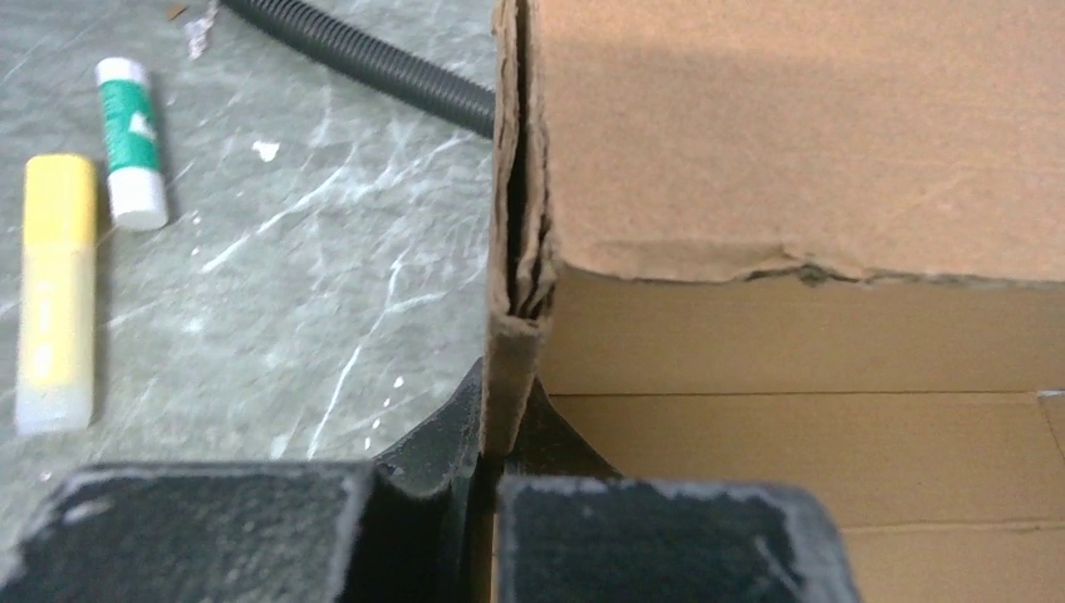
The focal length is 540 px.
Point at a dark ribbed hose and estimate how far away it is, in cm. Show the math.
Position in the image: (319, 37)
Edges: (352, 77), (372, 36)
Size in the image = sqrt((372 - 352)^2 + (77 - 36)^2) = 46 px
True size: about 2.3 cm
Depth = focal length * true size / size in the image = 540 * 2.3 / 46 = 27.0 cm
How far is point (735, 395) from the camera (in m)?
0.235
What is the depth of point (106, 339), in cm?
22.7
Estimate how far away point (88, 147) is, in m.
0.251
